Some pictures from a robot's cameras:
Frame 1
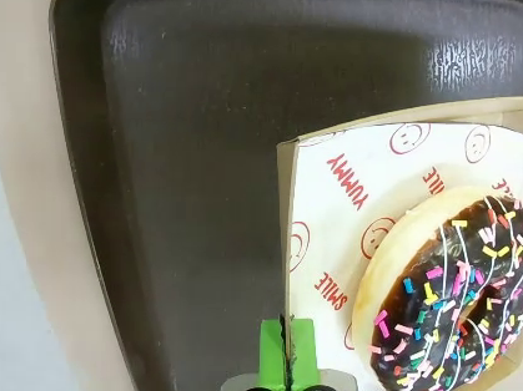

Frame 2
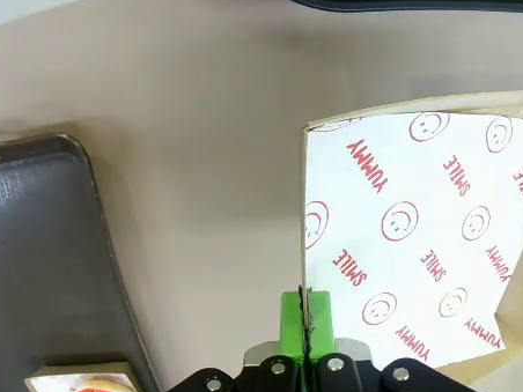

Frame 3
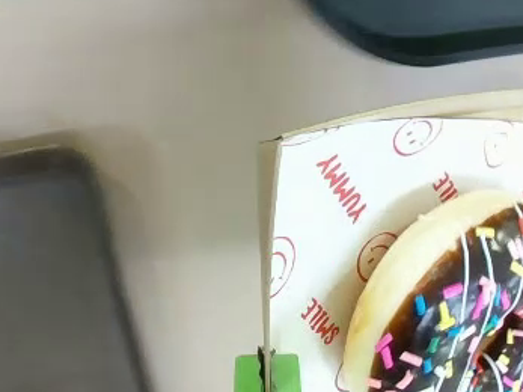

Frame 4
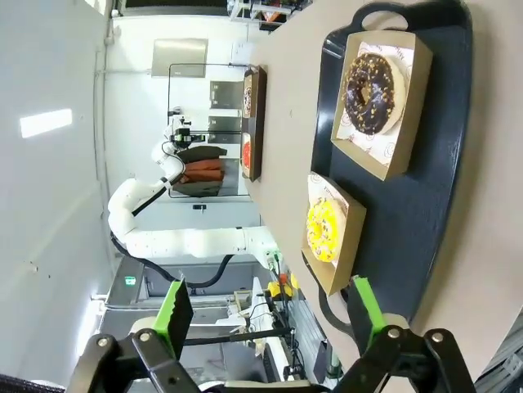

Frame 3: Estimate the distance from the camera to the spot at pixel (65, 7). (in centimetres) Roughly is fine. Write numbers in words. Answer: Thirty-three centimetres.
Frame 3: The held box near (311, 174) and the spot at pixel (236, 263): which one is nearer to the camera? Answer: The held box near (311, 174).
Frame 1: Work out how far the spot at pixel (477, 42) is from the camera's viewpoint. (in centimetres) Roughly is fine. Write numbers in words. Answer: Twenty-two centimetres.
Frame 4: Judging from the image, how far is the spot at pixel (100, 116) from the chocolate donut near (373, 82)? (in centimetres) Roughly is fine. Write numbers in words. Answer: Four hundred thirty-two centimetres.
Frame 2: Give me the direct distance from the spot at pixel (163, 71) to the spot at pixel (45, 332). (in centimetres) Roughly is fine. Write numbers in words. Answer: Thirty centimetres.
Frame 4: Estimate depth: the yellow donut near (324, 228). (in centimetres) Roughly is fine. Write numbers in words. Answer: Forty-one centimetres.
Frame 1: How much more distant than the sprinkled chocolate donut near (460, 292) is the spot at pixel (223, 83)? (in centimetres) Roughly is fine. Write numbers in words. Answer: Nine centimetres.
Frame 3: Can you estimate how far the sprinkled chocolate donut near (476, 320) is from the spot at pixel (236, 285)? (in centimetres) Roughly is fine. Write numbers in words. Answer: Twenty-six centimetres.
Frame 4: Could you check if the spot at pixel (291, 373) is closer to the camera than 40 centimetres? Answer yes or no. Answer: No.
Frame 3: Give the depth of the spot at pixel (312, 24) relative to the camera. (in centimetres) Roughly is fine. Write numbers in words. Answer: Thirty-five centimetres.
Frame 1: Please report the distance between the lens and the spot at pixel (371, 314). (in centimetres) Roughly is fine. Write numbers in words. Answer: Fifteen centimetres.
